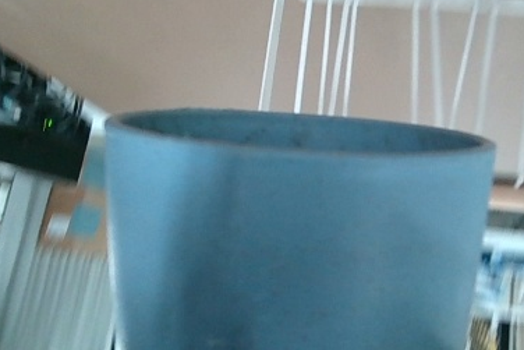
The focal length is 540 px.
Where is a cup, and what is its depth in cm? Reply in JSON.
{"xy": [298, 290], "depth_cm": 8.1}
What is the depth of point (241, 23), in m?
0.523
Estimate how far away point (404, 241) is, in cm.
8.4
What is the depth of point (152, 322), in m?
0.090
